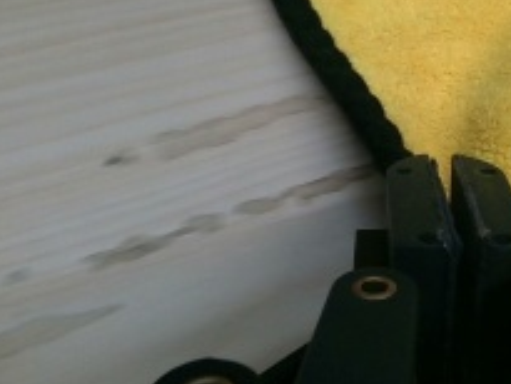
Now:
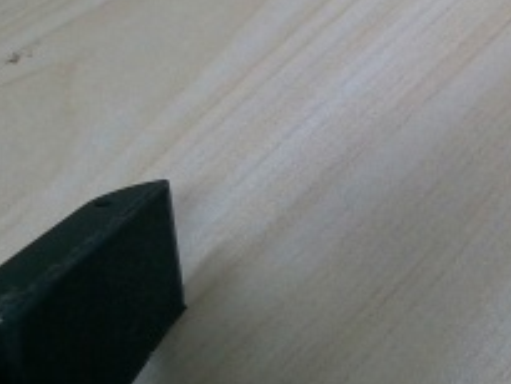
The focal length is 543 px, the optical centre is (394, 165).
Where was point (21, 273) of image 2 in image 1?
on the gripper
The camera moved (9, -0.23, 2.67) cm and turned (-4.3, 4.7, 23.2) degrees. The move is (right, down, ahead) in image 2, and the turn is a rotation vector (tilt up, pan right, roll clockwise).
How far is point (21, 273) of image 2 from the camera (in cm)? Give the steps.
Match in image 1: it moves with the camera, so can't triangulate
Depth by eye: about 5.9 cm
